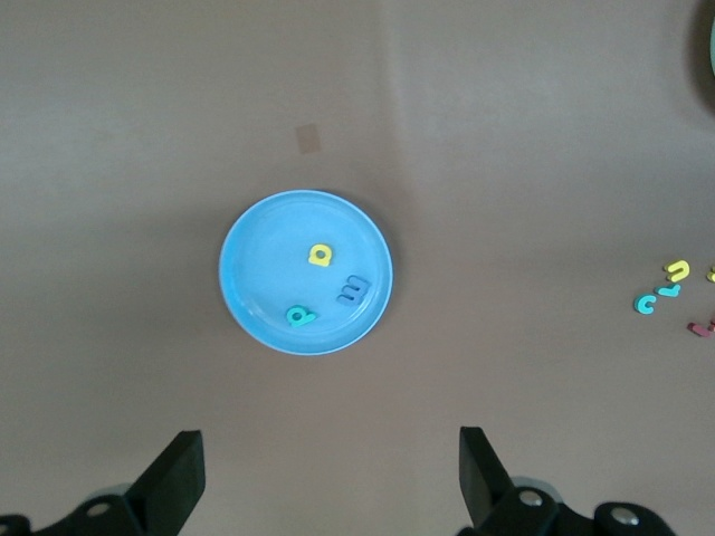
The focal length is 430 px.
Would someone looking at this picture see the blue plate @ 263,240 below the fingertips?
No.
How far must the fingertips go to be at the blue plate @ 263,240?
About 368 millimeters straight-line.
